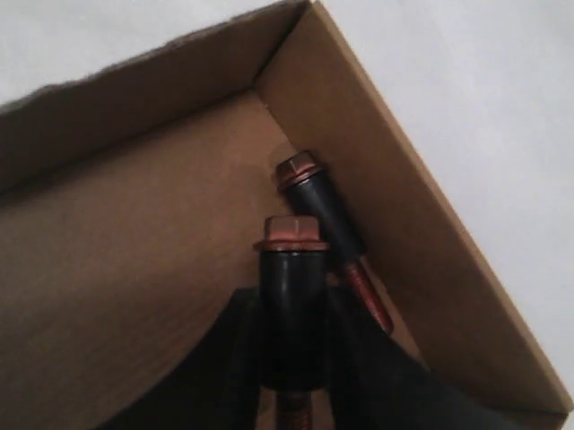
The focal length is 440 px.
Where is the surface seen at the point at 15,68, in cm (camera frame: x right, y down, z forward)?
(-8.5, -4.0, 14.0)

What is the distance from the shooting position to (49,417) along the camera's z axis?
0.120 meters

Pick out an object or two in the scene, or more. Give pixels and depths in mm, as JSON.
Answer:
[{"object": "cardboard box", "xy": [404, 205], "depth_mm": 134}]

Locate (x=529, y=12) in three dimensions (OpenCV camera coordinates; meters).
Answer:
(0.136, -0.103, 0.252)

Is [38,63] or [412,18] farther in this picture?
[412,18]

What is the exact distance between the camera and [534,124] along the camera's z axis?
0.231 m

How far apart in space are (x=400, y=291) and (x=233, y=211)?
68 mm

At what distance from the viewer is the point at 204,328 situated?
0.465 ft

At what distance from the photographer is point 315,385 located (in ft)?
0.348

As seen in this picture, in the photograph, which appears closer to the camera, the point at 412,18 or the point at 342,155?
the point at 342,155

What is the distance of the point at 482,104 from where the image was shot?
220 millimetres

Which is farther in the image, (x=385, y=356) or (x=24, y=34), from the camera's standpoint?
(x=24, y=34)

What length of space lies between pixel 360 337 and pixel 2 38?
141mm

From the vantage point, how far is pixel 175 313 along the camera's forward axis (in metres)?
0.139

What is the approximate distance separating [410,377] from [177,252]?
9.0cm

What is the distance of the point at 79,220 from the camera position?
0.135 m

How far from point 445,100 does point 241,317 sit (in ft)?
0.525

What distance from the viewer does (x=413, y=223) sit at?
13.5cm
